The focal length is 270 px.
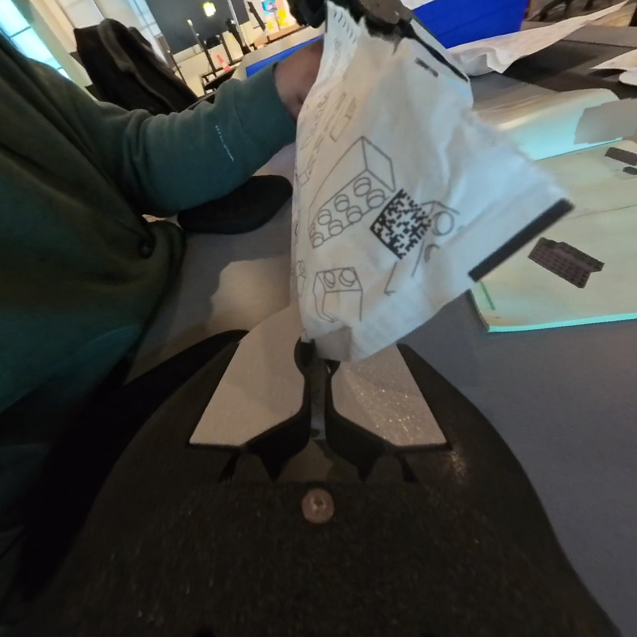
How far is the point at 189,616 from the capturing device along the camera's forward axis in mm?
38

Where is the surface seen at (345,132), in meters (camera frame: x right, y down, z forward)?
(0.007, -0.051, 0.073)

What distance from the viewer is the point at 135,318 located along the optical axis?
270 mm

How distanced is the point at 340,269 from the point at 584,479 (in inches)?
6.09

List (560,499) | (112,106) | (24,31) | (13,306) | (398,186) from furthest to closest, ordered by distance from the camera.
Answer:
(24,31) > (112,106) > (13,306) > (560,499) > (398,186)

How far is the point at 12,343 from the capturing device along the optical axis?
19.5 centimetres

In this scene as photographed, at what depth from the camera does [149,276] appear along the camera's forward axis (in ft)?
0.99

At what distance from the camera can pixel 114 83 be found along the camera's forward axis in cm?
99.8

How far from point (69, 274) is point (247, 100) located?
254 millimetres

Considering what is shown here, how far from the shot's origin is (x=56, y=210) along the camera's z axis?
237mm

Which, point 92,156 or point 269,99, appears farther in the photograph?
point 92,156

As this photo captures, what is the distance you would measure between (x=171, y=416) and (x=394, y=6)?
34.8 cm

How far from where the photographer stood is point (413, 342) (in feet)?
0.62

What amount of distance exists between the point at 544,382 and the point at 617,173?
0.22 metres

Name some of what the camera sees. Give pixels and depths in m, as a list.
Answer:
- white paper parts bag (379, 213): 0.065 m

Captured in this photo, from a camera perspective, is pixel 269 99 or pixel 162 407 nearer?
pixel 162 407

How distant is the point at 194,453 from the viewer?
0.06 m

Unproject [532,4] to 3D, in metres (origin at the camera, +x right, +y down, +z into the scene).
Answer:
(2.474, -3.623, 3.087)
